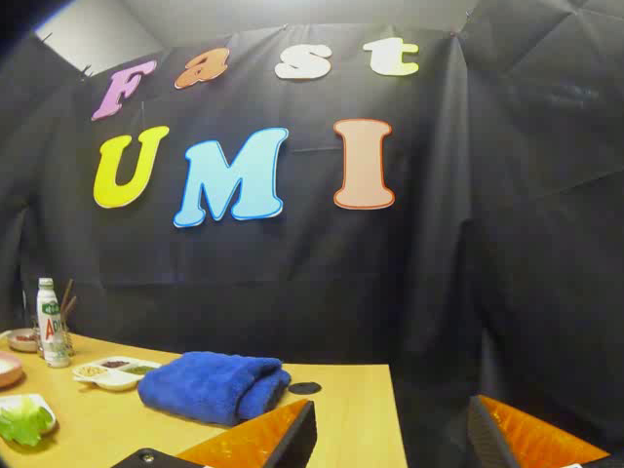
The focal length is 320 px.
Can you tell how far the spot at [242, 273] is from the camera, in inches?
27.8 inches
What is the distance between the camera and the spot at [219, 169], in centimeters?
75.8 centimeters
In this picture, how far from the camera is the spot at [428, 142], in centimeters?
68.6 centimeters
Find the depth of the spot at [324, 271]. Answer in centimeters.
68.0 centimeters
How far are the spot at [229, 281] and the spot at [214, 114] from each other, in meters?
0.512 meters
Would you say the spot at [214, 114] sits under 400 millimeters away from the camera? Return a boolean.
False
